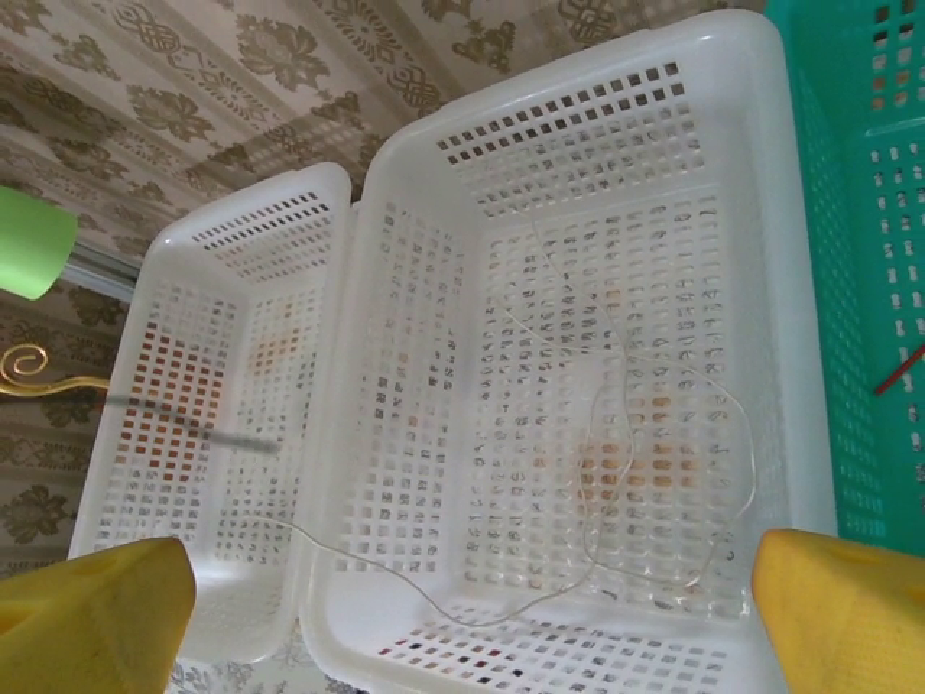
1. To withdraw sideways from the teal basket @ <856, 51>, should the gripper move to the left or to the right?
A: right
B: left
B
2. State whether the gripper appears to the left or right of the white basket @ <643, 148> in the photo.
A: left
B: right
A
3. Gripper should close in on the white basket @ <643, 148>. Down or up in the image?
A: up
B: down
A
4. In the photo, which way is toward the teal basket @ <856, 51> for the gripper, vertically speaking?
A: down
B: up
B
